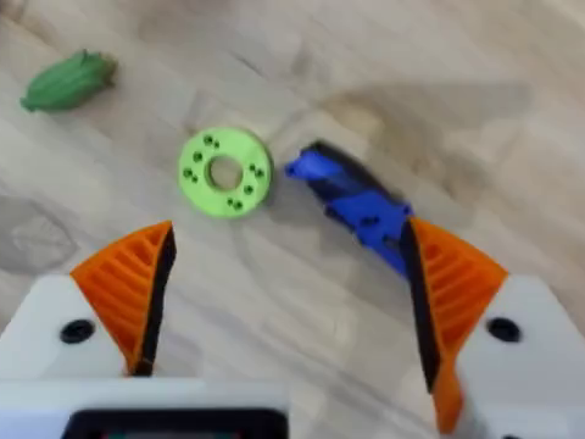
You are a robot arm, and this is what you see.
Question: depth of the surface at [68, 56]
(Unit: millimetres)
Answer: 425 millimeters.

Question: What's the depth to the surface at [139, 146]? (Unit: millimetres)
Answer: 440 millimeters.

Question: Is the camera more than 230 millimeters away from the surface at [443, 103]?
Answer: Yes.

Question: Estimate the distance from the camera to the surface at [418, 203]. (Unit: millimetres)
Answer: 435 millimeters.

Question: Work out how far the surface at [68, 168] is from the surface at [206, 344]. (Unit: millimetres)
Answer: 235 millimeters.

